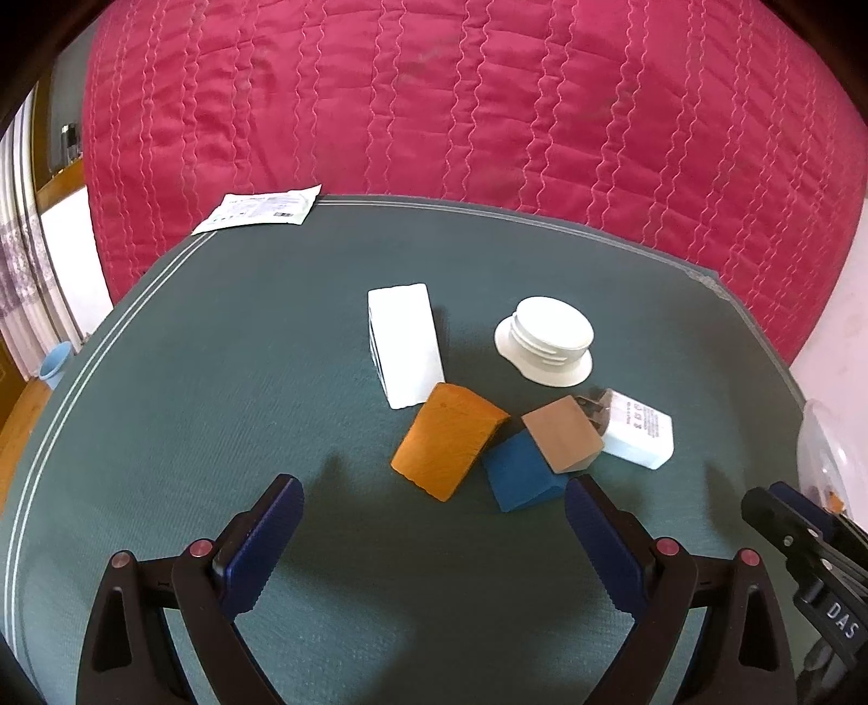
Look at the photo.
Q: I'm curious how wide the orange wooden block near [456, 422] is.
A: Around 3.0 cm.
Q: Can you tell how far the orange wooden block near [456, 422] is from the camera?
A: Around 13.4 cm.
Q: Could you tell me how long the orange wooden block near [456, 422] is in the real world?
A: Around 4.6 cm.
